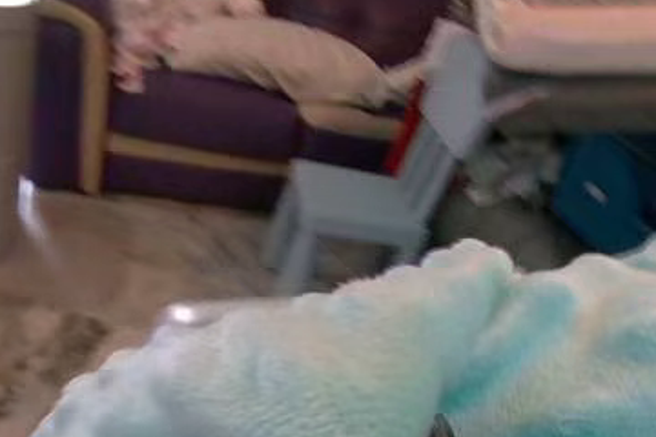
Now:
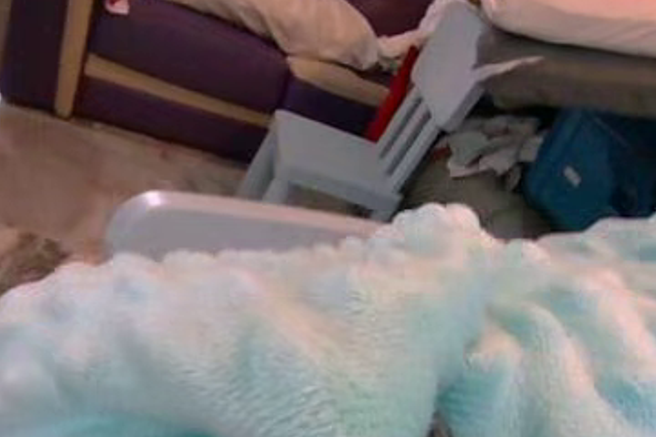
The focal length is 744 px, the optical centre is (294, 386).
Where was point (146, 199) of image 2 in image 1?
[178, 317]
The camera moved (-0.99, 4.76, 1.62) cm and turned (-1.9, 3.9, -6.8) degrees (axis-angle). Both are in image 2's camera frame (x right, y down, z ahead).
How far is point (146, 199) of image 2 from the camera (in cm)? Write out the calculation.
Match in image 1: (178, 317)
Lens distortion: small
With the camera's turn undone = (178, 317) rotated by (1.9, -3.9, 6.8) degrees = (136, 275)
Parallax in y = 275 - 199 = 76 px
Pixels from centre = 275 - 386 = -111 px
Depth = (focal length * move down - pixels from centre * move ahead) / parallax = (744 * 4.76 - (-111) * 1.62) / 76 = (3541.44 - (-179.82)) / 76 = 3721.26 / 76 = 49.0 cm
